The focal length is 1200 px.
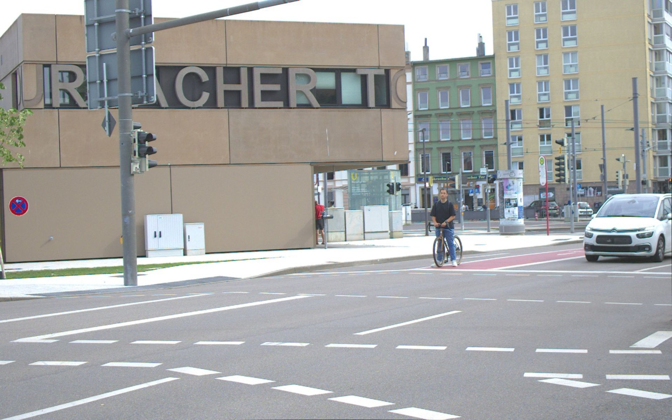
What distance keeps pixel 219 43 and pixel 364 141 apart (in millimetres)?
5927

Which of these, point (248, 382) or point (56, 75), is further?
point (56, 75)

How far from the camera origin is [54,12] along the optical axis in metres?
36.5

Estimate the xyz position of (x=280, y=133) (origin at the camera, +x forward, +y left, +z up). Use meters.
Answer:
(39.31, 1.76, 2.35)

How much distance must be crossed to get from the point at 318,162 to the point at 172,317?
2439cm

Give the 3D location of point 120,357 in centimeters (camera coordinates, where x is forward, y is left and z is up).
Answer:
(1155, 205, -145)

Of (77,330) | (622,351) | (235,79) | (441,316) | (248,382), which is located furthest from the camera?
(235,79)

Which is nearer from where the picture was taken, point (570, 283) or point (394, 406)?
point (394, 406)

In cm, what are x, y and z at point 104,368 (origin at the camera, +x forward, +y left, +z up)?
(1080, 206, -146)

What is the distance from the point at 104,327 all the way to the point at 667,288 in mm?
9901

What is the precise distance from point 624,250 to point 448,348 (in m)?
16.9

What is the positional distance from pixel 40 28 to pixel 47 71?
4.34 feet

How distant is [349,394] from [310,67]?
102 feet

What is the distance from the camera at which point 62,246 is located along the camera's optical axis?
3659 cm

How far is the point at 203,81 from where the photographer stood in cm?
3857

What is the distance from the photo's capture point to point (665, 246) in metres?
27.9

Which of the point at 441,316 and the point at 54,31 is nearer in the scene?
the point at 441,316

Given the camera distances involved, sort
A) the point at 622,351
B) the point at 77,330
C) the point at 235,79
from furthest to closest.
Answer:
the point at 235,79, the point at 77,330, the point at 622,351

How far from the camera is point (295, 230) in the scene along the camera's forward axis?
39.5 m

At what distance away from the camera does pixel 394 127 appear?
40.8 m

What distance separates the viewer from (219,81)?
127 feet

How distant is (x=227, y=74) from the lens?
38.7 metres

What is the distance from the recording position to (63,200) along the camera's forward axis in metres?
36.6
